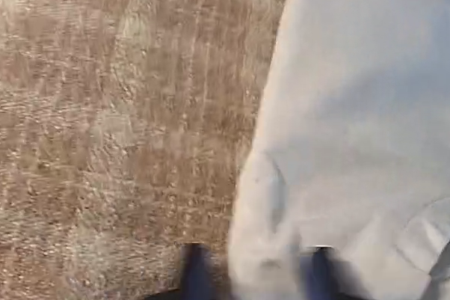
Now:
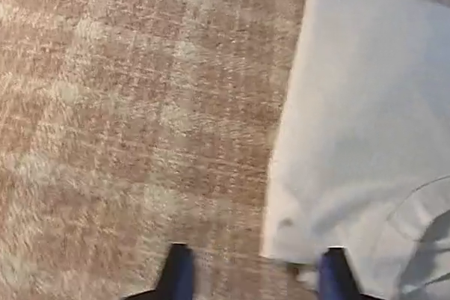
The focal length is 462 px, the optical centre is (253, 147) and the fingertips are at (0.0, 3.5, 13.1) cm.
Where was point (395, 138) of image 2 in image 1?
[393, 144]
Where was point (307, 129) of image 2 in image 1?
[291, 134]
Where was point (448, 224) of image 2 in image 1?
out of view
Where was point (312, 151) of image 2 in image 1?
[297, 164]
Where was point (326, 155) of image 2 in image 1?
[313, 170]
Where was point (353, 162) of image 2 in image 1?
[345, 179]
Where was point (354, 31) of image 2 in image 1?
[350, 7]
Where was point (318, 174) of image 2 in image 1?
[304, 196]
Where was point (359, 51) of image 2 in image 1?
[355, 33]
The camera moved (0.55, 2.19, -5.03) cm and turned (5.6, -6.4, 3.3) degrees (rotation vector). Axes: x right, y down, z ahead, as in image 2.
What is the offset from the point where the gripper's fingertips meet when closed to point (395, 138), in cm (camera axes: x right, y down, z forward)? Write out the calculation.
In image 1: (393, 144)
Lens distortion: small
With the camera's turn undone = (393, 144) rotated by (-5.6, 6.4, -3.3) degrees = (453, 180)
Disparity in x = 453 - 395 = 58 px
Pixels from centre = 453 - 253 = 200 px
Depth = (focal length * move right - pixels from centre * move ahead) / disparity = (462 * 0.55 - 200 * (-5.03)) / 58 = (254.1 - (-1006)) / 58 = 1260.1 / 58 = 21.7 cm
Right of the camera ≈ 6.9 cm
Down from the camera ≈ -0.5 cm
From the fingertips = (right, down, depth) - fingertips = (6.9, -0.5, 21.7) - (0.0, 3.5, 13.1) = (6.9, -4.0, 8.6) cm
Between the fingers? no
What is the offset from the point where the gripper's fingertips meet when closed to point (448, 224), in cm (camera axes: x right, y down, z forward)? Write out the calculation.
In image 1: out of view, so can't triangulate
Depth by eye ≈ 20.2 cm
Right of the camera ≈ 9.2 cm
Down from the camera ≈ 3.6 cm
From the fingertips = (right, down, depth) - fingertips = (9.2, 3.6, 20.2) - (0.0, 3.5, 13.1) = (9.2, 0.1, 7.1) cm
Between the fingers? no
